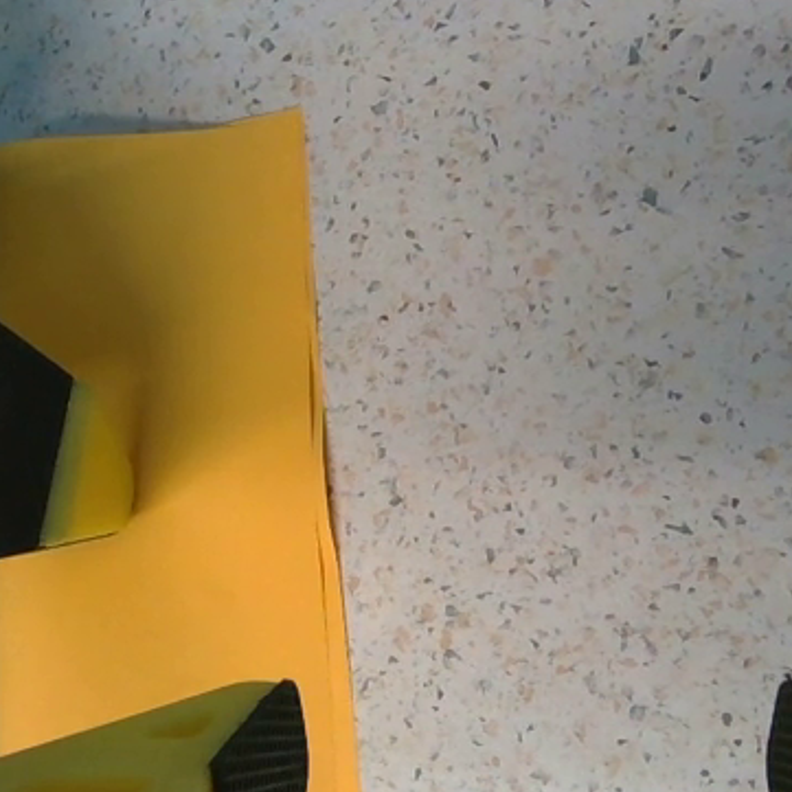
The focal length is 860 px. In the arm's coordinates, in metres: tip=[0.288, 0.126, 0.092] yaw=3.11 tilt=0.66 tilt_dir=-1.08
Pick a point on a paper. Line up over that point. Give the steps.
Paper: pixel (180, 288)
Where the gripper would land: (690, 617)
Gap right in the image ≈ -0.130 m
Gap up in the image ≈ 0.080 m
Image right, in the arm's axes = (cos(yaw), sin(yaw)) = (cos(3.11), sin(3.11)) = (-1.000, 0.032)
Image up, in the arm's axes = (-sin(yaw), cos(yaw)) = (-0.032, -1.000)
Move = gap right * image right + gap up * image up = -0.130 * (-1.000, 0.032) + 0.080 * (-0.032, -1.000) = (0.127, -0.084) m
Goal = tip + move = (0.288, 0.126) + (0.127, -0.084) = (0.415, 0.042) m
Length of the move = sqrt(0.127^2 + (-0.084)^2) = 0.152 m
Lined up before moving (within 0.02 m)? 0.152 >= 0.02, so no
